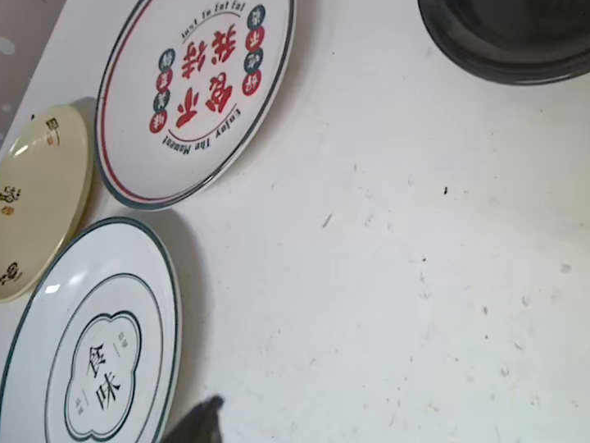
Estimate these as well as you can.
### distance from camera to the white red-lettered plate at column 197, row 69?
Approx. 42.8 cm.

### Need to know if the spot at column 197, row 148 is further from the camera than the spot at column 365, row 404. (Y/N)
Y.

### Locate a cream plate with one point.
column 35, row 200

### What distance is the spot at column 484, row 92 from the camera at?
Approx. 26.5 cm.

